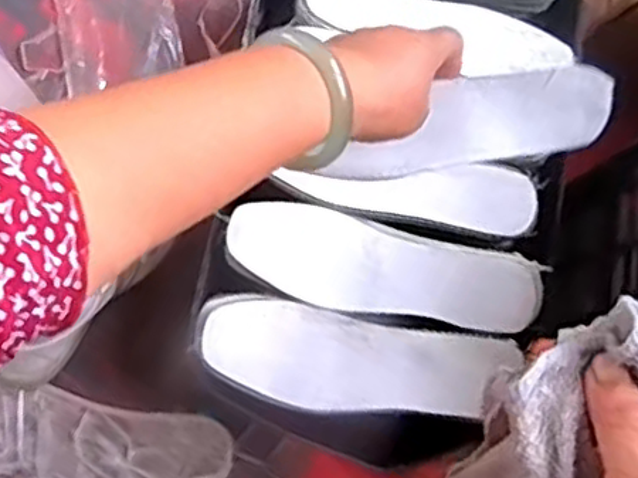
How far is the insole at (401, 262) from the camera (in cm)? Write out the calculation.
Edge pixels: (226, 234), (540, 310)
Real span ~ 24.5 cm
Span in pixels = sqrt((540 - 226)**2 + (310 - 234)**2) = 323 px
Focal length ~ 810 px
Distance from the camera = focal length * real span / span in pixels = 810 * 24.5 / 323 = 61.4 cm
